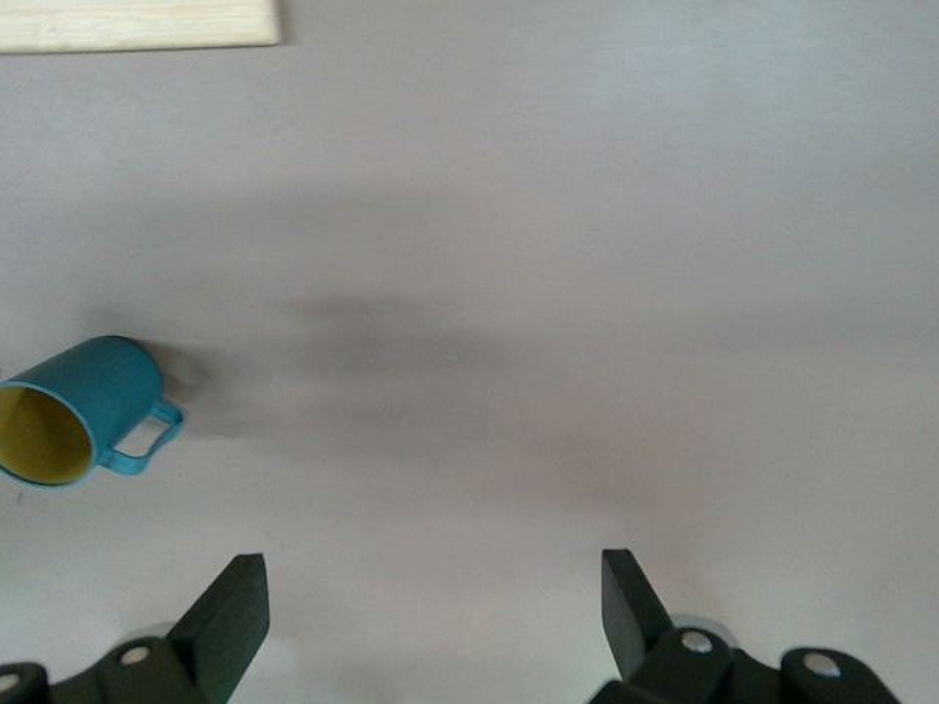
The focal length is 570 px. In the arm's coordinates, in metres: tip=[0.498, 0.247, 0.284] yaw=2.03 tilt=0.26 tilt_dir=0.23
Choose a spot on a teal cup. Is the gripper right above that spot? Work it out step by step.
Teal cup: pixel (77, 404)
Where the gripper would land: (477, 298)
Gap right in the picture ~ -0.255 m
Gap up in the picture ~ -0.045 m
Picture right, in the arm's axes = (cos(yaw), sin(yaw)) = (cos(2.03), sin(2.03)) = (-0.443, 0.896)
Picture up, in the arm's axes = (-sin(yaw), cos(yaw)) = (-0.896, -0.443)
Move = gap right * picture right + gap up * picture up = -0.255 * (-0.443, 0.896) + (-0.045) * (-0.896, -0.443) = (0.153, -0.209) m
Goal = tip + move = (0.498, 0.247) + (0.153, -0.209) = (0.651, 0.038) m
Length of the move = sqrt(0.153**2 + (-0.209)**2) = 0.259 m
Lined up (within 0.02 m)? 0.259 >= 0.02, so no
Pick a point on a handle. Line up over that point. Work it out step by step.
Handle: pixel (165, 411)
Where the gripper would land: (477, 298)
Gap right in the picture ~ -0.250 m
Gap up in the picture ~ -0.088 m
Picture right, in the arm's axes = (cos(yaw), sin(yaw)) = (cos(2.03), sin(2.03)) = (-0.443, 0.896)
Picture up, in the arm's axes = (-sin(yaw), cos(yaw)) = (-0.896, -0.443)
Move = gap right * picture right + gap up * picture up = -0.250 * (-0.443, 0.896) + (-0.088) * (-0.896, -0.443) = (0.190, -0.185) m
Goal = tip + move = (0.498, 0.247) + (0.190, -0.185) = (0.688, 0.062) m
Length of the move = sqrt(0.190**2 + (-0.185)**2) = 0.265 m
Already lined up (within 0.02 m)? 0.265 >= 0.02, so no
